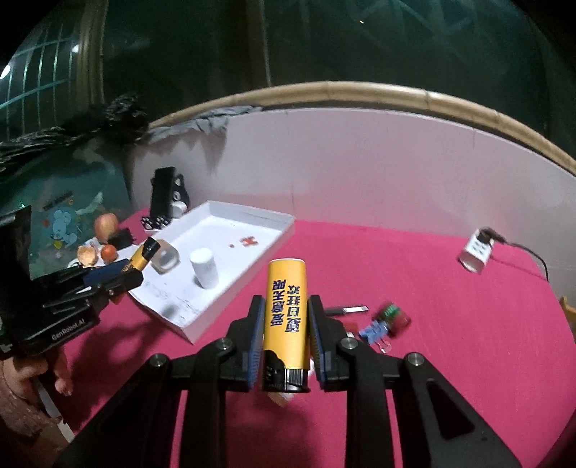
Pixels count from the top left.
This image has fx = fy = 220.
| camera range to the white bottle (cm) | 30.4 |
| the white bottle longest visible dimension (cm) | 6.5 |
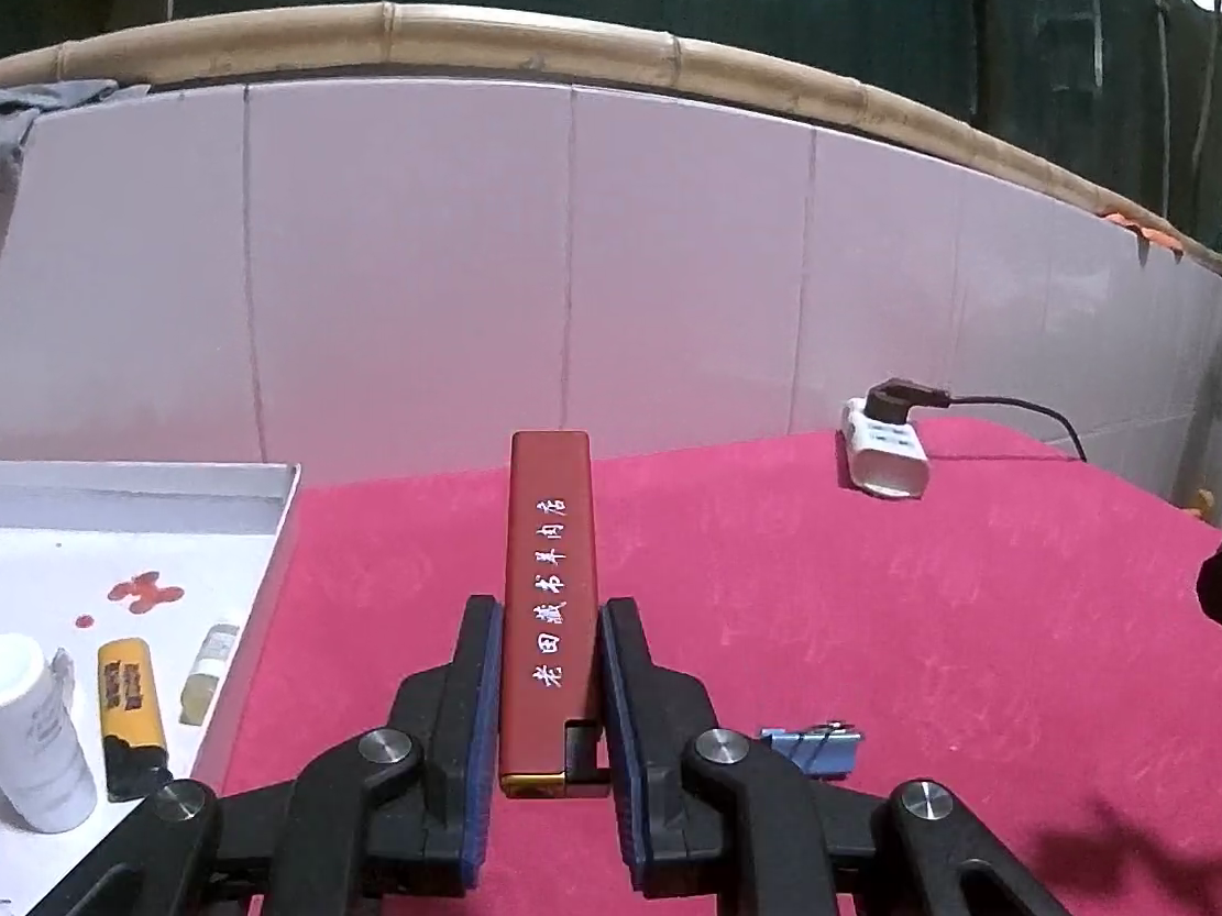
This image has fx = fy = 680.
| camera range to the red box (cm) | 11.4 |
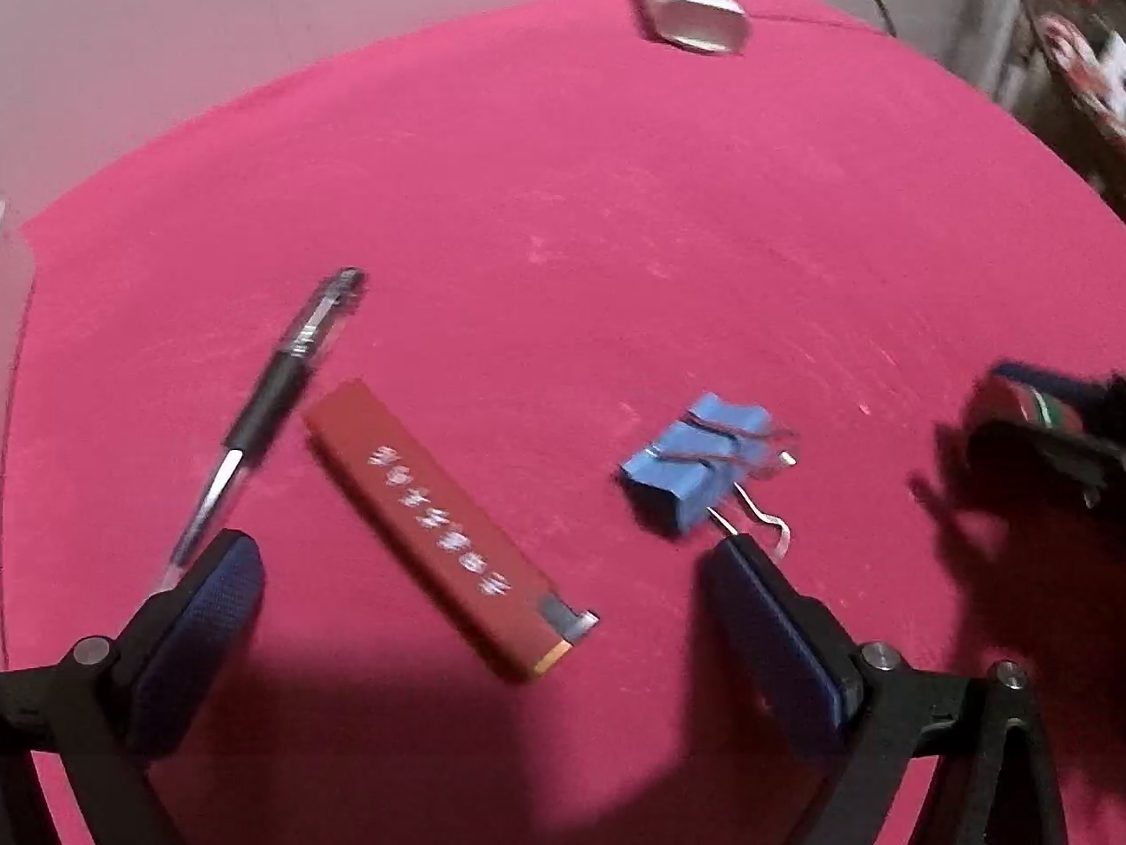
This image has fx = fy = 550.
| camera range to the red lighter (cm) | 10.4 |
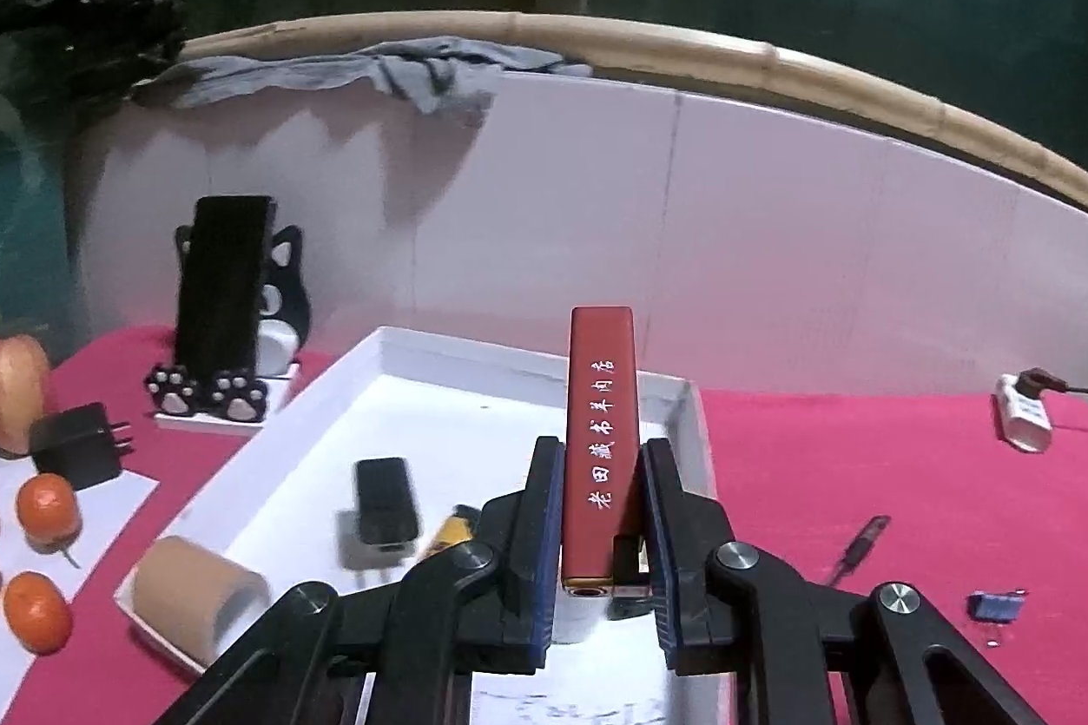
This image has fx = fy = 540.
| camera range to the slim red bar (cm) | 11.5 |
